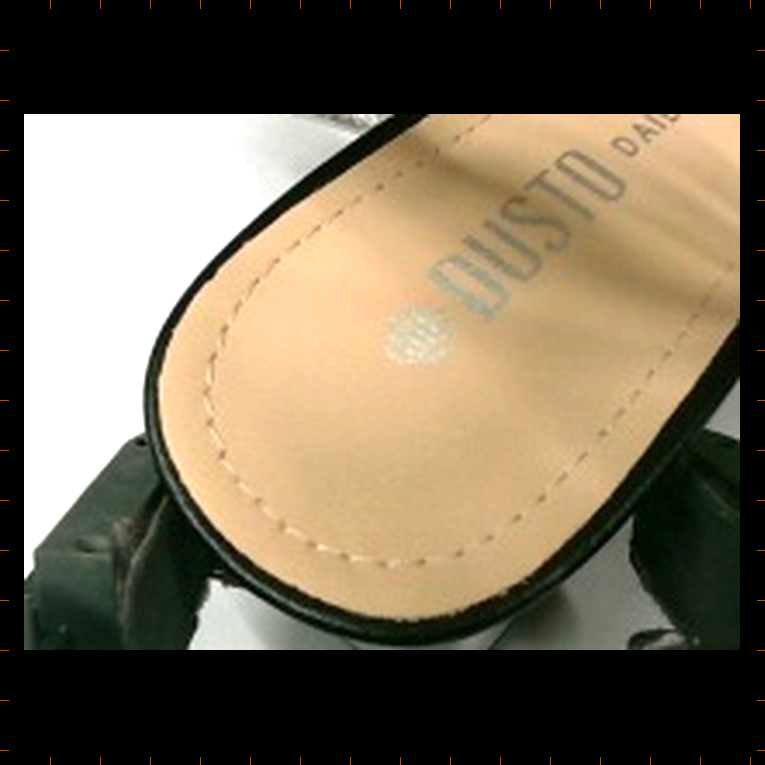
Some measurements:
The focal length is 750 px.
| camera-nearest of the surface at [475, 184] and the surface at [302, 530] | surface at [302, 530] |
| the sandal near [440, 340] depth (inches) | 3.1 |
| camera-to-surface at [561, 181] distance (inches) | 3.6 |
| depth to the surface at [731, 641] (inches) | 3.0 |
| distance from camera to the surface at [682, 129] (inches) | 3.8 |
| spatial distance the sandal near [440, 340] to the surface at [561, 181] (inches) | 1.1 |
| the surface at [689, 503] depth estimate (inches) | 3.3 |
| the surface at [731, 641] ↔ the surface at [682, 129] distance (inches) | 2.4 |
